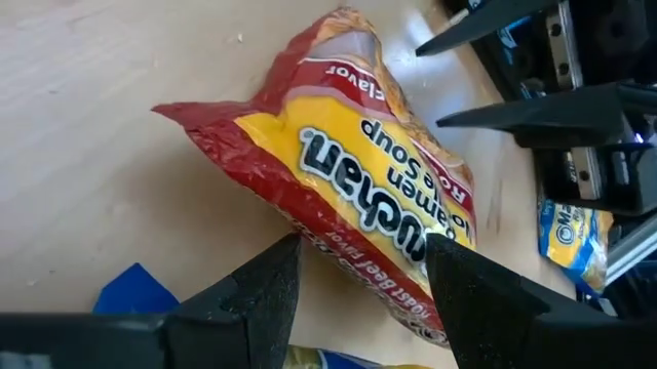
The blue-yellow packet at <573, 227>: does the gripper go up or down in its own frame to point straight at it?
down
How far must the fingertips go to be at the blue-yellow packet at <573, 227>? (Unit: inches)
13
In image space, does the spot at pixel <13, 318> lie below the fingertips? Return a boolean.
True
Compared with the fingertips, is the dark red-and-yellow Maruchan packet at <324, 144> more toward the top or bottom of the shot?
Top
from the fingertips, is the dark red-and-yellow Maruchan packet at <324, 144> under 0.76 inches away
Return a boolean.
False
